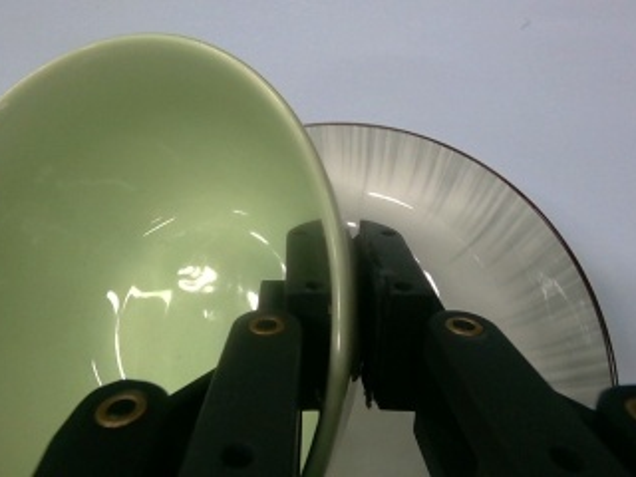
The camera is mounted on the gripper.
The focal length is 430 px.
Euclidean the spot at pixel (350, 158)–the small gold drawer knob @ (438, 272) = no small gold drawer knob visible
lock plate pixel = lock plate not found
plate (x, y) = (493, 259)
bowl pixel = (114, 269)
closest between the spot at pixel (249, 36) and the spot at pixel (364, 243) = the spot at pixel (364, 243)
